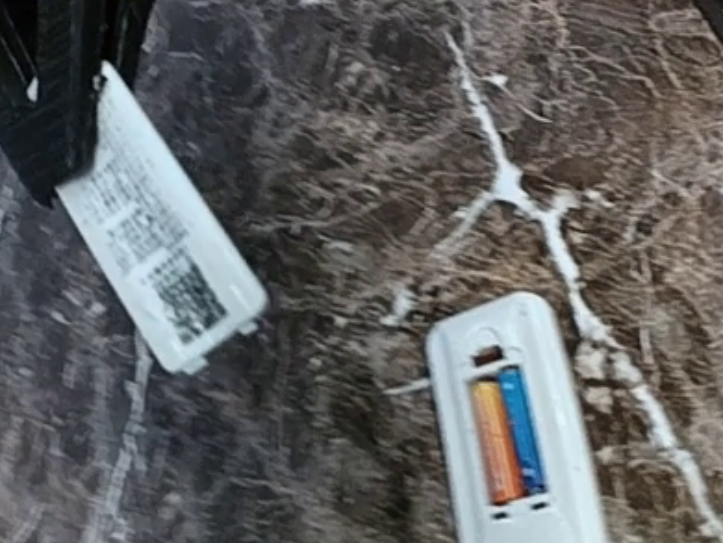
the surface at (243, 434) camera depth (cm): 28.6
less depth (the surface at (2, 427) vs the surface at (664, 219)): surface at (664, 219)
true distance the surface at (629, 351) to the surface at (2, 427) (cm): 40.4
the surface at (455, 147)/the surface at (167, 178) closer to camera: surface at (167, 178)
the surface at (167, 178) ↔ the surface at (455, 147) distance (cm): 19.9
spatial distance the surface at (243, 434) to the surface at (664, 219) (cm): 20.4
